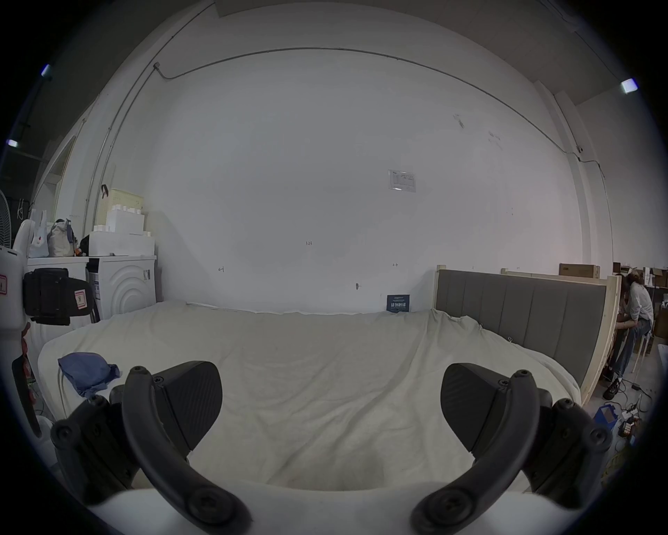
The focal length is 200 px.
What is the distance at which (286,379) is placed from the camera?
19.45 inches

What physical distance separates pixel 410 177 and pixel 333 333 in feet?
4.124

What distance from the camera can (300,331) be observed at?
2.900 ft

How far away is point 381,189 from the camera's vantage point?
1.347m

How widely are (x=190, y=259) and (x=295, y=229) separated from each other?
0.865 metres

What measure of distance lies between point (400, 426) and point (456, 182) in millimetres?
1766

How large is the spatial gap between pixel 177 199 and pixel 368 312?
1779 millimetres

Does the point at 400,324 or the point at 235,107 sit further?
the point at 235,107

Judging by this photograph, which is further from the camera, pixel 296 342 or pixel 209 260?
pixel 209 260

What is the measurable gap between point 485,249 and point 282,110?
2121mm

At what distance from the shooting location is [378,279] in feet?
4.478

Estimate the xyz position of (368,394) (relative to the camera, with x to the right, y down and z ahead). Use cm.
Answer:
(9.0, 33.0, 44.1)

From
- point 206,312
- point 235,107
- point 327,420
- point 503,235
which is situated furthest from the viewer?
point 503,235

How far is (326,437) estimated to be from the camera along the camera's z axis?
0.977ft

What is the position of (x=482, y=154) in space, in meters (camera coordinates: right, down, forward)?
(1.499, -1.139, 1.404)

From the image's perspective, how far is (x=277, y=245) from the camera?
51.51 inches

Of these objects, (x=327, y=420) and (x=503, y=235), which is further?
(x=503, y=235)

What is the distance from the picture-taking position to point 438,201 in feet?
4.535

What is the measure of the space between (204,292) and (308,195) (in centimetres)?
105.2

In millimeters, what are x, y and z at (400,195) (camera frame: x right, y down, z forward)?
(495, -535, 1358)

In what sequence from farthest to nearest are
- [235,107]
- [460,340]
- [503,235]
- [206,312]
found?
[503,235] → [235,107] → [206,312] → [460,340]

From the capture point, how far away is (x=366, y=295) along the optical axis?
136.1 cm

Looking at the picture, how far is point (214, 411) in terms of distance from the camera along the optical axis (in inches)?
2.55
